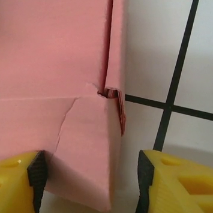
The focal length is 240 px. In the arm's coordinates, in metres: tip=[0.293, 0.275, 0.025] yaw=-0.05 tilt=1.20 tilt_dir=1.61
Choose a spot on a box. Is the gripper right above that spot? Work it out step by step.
Box: at (13, 37)
Going straight down, the gripper lands at: (90, 163)
Gap right in the image ≈ -0.029 m
Gap up in the image ≈ 0.051 m
Image right, in the arm's axes = (cos(yaw), sin(yaw)) = (cos(-0.05), sin(-0.05)) = (0.999, -0.050)
Image up, in the arm's axes = (-sin(yaw), cos(yaw)) = (0.050, 0.999)
Move = gap right × image right + gap up × image up = -0.029 × (0.999, -0.050) + 0.051 × (0.050, 0.999) = (-0.026, 0.052) m
Goal = tip + move = (0.293, 0.275) + (-0.026, 0.052) = (0.267, 0.327) m
Length of the move = √((-0.026)² + 0.052²) = 0.058 m
Lined up (within 0.02 m)? 0.058 ≥ 0.02, so no
